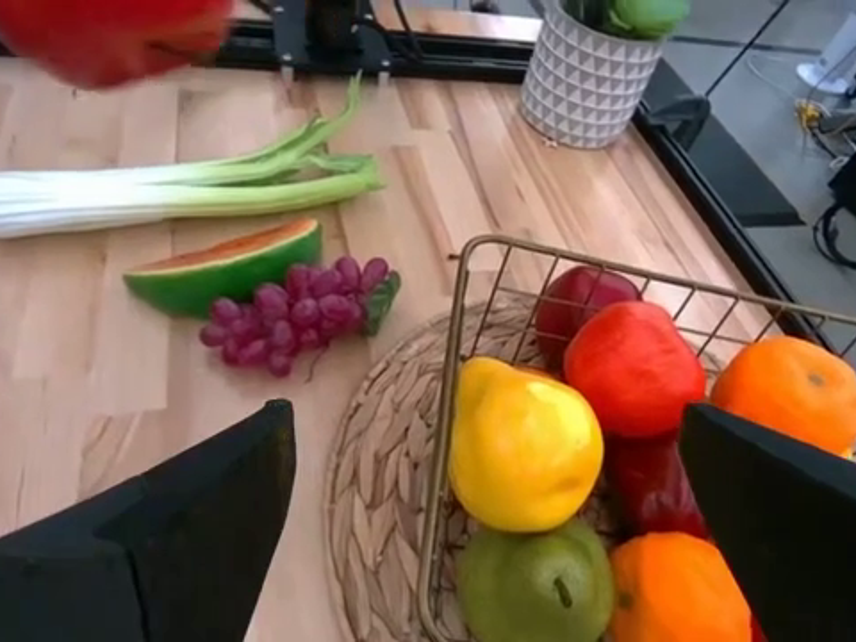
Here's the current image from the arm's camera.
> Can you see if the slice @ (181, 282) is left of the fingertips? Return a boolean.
True
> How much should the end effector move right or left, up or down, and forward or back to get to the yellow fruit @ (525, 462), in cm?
Right 2.5 cm, then down 8.8 cm, then forward 11.8 cm
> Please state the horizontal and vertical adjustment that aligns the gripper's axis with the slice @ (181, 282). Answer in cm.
Left 18.9 cm, then down 5.6 cm
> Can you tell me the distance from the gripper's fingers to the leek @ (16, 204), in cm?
43.4 cm
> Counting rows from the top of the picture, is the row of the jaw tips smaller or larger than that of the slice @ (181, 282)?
Larger
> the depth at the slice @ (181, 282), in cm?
39.2 cm
